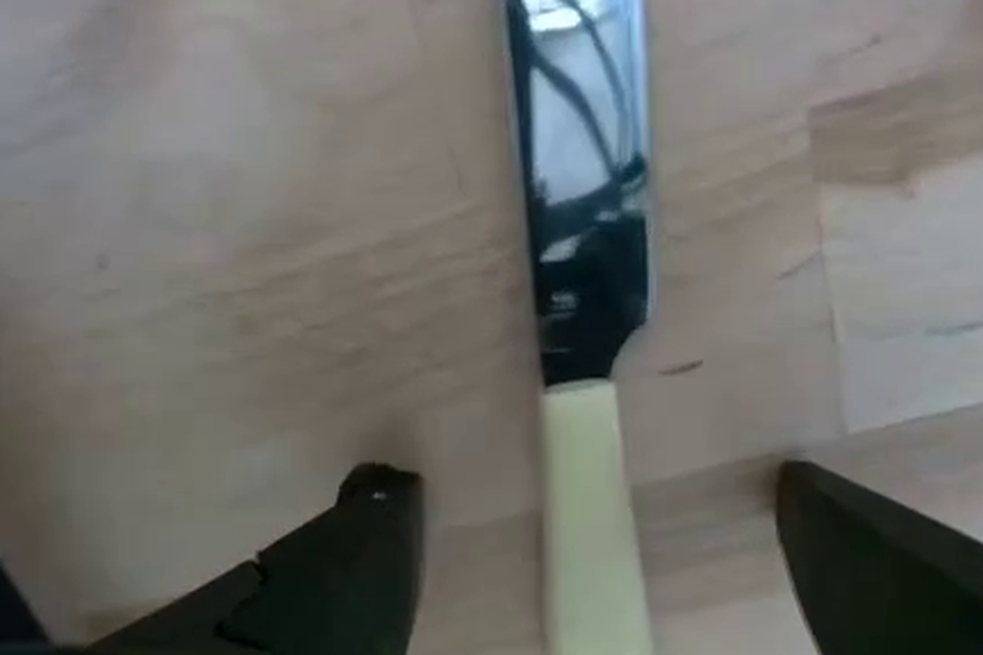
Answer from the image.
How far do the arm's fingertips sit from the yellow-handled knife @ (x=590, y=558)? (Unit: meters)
0.011 meters.
